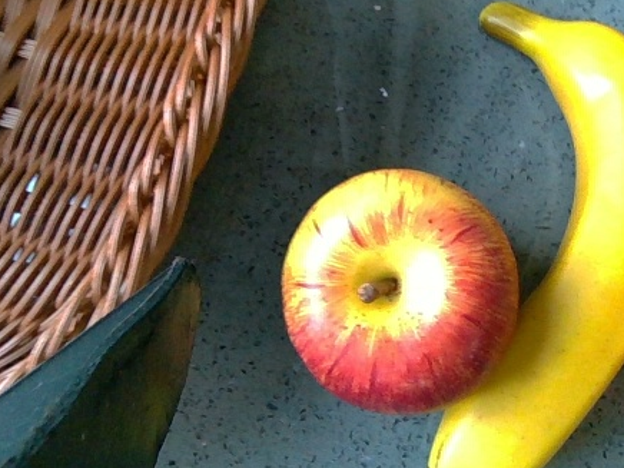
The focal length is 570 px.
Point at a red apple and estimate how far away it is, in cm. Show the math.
Position in the image: (401, 268)
Edges: (400, 169), (400, 412)
Span in the image = 412 − 169 = 243 px
Actual span ≈ 6.8 cm
Depth = focal length × actual span / span in the image = 570 × 6.8 / 243 = 16.0 cm
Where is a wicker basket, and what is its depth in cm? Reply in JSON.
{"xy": [83, 35], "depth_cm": 23.3}
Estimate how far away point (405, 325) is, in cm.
15.3
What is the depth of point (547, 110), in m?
0.24
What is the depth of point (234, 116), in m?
0.24
